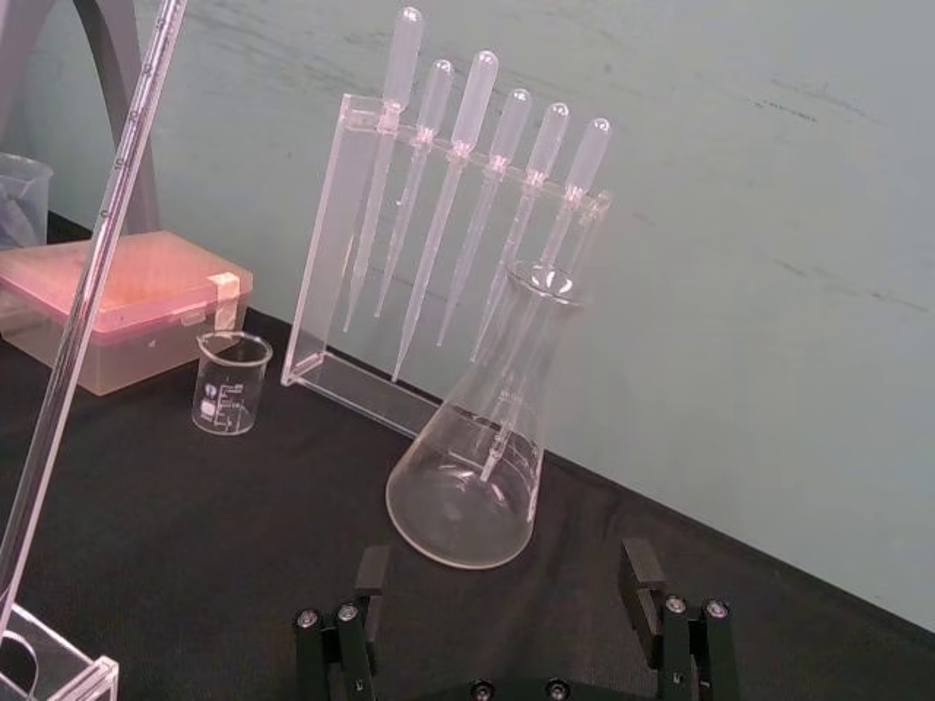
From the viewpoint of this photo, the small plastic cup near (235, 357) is 33.8 cm away.
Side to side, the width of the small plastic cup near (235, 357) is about 3.4 cm.
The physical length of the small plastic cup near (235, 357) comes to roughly 6.0 cm.
